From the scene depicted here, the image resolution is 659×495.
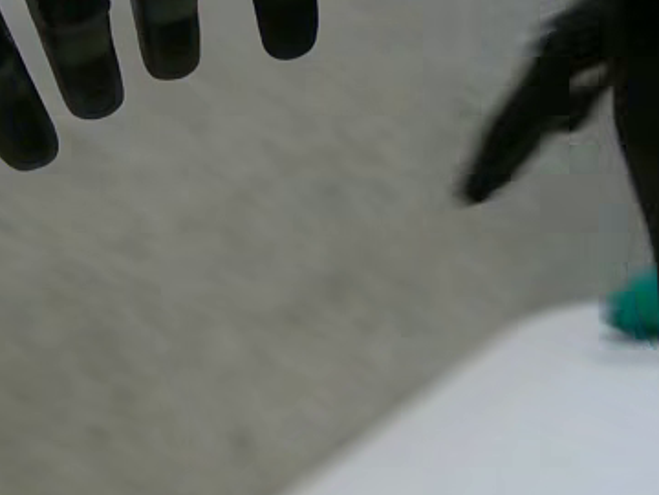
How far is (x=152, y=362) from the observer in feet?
2.166

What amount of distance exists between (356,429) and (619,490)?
1.209ft

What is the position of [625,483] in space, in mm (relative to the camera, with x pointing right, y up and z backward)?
(184, -147, -438)

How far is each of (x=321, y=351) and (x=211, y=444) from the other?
15.9 cm

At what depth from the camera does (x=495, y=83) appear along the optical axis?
100.4cm

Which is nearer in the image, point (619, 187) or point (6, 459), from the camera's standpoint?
point (6, 459)

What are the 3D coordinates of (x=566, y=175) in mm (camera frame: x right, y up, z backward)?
(337, 101, -1050)

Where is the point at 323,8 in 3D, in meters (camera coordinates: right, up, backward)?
(-0.008, 0.274, -0.866)

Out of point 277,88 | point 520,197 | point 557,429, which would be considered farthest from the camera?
point 520,197

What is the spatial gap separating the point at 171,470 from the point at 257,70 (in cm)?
42.9

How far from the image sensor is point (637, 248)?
1111mm

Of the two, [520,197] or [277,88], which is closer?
[277,88]

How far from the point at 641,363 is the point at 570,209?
1.524 ft

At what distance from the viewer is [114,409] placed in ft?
2.069

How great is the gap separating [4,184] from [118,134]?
11.8 centimetres

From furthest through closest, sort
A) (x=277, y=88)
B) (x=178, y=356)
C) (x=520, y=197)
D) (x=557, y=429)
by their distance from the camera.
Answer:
1. (x=520, y=197)
2. (x=277, y=88)
3. (x=178, y=356)
4. (x=557, y=429)

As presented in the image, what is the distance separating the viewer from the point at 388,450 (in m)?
0.691

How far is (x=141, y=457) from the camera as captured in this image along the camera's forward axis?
63.4 cm

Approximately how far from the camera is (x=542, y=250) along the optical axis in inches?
39.05

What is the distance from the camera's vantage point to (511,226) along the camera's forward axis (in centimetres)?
96.7

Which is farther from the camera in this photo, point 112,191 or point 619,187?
point 619,187

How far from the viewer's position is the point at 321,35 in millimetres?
855

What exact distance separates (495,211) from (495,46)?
0.775 ft
